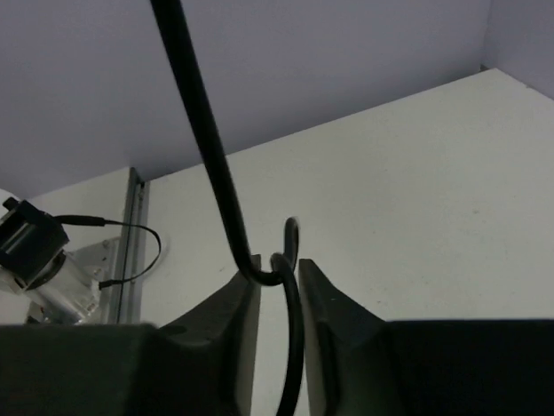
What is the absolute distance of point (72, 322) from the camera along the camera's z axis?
0.44 meters

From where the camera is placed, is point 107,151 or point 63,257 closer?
point 63,257

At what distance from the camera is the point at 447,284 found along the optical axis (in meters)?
0.38

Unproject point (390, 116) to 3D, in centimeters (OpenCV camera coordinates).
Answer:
(20.5, -16.6, 62.7)

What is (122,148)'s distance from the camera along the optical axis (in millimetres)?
659

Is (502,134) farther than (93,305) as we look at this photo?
Yes

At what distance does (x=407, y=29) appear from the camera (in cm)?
62.0

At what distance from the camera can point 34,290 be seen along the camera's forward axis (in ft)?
1.32

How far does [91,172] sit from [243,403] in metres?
0.70

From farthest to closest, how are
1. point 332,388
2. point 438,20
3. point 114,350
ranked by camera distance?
point 438,20
point 332,388
point 114,350

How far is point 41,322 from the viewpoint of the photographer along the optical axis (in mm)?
460

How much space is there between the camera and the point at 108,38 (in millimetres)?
536

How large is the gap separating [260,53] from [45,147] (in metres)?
0.42

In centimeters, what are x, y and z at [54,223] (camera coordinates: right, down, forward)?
(-24.9, 1.7, 39.3)

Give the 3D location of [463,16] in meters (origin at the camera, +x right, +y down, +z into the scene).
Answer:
(0.340, -0.348, 0.624)

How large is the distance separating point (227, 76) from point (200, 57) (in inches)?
2.13

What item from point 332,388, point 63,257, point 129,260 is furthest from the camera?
point 129,260

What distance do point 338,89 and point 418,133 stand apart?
0.18m

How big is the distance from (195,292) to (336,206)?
227mm

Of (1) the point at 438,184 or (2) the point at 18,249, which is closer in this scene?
(2) the point at 18,249

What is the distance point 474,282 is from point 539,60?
0.43 metres

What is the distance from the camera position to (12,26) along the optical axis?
502mm

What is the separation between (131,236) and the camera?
0.56 meters
